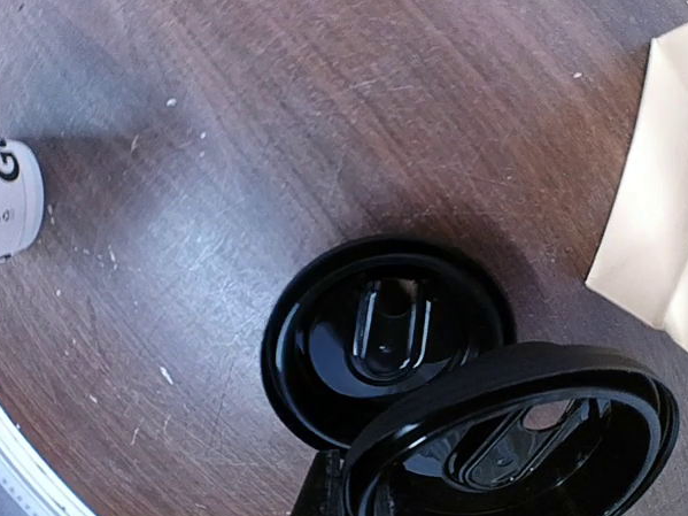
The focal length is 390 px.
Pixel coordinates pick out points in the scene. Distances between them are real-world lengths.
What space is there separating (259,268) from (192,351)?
54 millimetres

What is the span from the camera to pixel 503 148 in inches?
5.14

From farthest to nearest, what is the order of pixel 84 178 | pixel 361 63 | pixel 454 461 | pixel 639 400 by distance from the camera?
pixel 84 178 → pixel 361 63 → pixel 454 461 → pixel 639 400

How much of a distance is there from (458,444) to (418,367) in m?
0.053

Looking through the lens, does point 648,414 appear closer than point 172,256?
Yes

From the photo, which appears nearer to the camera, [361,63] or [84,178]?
[361,63]

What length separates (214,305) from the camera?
0.158 metres

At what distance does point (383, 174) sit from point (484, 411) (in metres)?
0.094

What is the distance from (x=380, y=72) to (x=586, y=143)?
83 mm

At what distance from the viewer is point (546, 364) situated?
0.070m

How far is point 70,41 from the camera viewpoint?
0.141 meters

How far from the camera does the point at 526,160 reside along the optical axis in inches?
5.13

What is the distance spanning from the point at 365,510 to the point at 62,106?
20.9 cm

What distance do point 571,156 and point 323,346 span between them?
0.391 feet

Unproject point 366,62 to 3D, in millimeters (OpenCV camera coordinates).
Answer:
(8, -71, 130)

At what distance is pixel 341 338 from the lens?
14.3 cm

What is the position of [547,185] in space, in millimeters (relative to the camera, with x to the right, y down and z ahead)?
(76, -27, 131)

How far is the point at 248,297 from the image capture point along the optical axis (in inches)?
6.12

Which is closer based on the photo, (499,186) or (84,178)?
(499,186)

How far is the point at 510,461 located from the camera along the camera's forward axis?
0.093m

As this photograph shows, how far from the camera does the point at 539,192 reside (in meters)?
0.132

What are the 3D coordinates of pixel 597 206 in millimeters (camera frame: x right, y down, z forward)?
(99, -21, 130)

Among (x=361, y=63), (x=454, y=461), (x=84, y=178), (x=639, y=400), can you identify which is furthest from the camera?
(x=84, y=178)
